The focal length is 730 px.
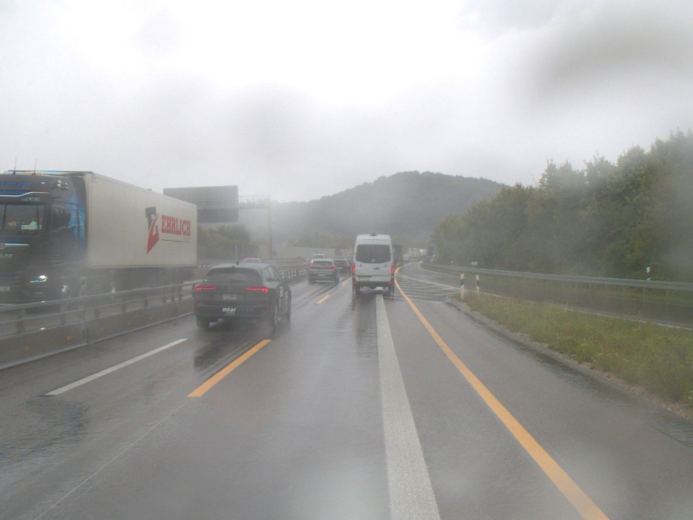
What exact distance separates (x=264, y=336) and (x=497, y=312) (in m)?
8.00

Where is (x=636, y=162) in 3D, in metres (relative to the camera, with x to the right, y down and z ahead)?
(17.98, -5.72, 44.59)

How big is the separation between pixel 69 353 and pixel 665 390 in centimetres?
847

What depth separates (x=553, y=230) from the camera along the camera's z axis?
177ft

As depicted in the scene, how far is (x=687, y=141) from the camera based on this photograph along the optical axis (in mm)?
50218

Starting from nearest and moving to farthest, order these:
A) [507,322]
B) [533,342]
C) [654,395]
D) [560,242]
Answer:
[654,395]
[533,342]
[507,322]
[560,242]

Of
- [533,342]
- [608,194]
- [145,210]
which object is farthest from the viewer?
[608,194]

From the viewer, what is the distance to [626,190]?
4431cm

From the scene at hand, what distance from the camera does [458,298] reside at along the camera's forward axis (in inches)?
1183

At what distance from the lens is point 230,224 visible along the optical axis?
15457mm

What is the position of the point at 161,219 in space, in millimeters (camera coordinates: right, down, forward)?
(-7556, -1588, 30298)

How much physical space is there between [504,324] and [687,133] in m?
39.3

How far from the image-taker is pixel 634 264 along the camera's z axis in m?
39.5

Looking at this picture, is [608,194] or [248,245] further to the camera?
[608,194]

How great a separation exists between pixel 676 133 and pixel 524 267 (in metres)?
15.8

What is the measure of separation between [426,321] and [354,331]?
14.5 metres

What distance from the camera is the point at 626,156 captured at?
45488 millimetres

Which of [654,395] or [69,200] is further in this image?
[69,200]

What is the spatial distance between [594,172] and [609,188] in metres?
4.36

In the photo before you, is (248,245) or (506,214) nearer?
(248,245)

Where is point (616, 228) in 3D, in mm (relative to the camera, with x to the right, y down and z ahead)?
(15857, -1743, 42277)

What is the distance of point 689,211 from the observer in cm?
3518

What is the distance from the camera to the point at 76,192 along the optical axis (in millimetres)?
21966
